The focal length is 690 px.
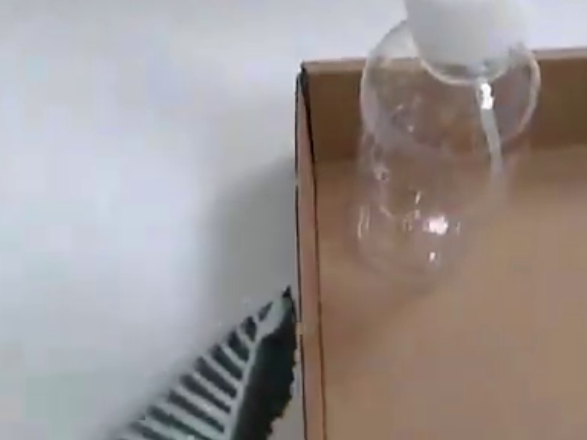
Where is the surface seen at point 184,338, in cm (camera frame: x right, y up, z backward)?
(-3.4, -3.6, -21.9)

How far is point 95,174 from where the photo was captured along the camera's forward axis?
0.244m

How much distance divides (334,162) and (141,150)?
0.068 metres

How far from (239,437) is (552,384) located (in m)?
0.140

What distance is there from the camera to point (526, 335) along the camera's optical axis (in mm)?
212

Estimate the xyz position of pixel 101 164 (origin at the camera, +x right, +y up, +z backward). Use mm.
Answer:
(-67, 20, -245)

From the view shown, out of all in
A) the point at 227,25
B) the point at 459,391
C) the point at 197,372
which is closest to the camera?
the point at 197,372

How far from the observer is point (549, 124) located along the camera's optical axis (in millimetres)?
224

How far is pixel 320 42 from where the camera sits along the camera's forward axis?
0.258m

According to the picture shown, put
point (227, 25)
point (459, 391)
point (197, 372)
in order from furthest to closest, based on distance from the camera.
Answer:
1. point (227, 25)
2. point (459, 391)
3. point (197, 372)

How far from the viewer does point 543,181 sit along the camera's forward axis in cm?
23.0

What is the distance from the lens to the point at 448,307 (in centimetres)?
21.7

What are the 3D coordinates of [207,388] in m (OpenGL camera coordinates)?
(-0.012, -0.024, -0.102)

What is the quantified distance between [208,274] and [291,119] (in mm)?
63

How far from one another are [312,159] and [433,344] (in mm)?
71

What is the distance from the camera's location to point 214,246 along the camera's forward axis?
0.230 meters

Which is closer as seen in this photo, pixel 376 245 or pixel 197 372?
pixel 197 372

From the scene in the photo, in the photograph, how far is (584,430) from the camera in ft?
0.657

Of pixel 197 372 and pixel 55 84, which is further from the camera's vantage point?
pixel 55 84

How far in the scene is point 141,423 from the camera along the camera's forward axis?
9.5cm

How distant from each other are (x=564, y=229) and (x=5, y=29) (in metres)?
0.221

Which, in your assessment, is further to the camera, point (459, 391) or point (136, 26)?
point (136, 26)
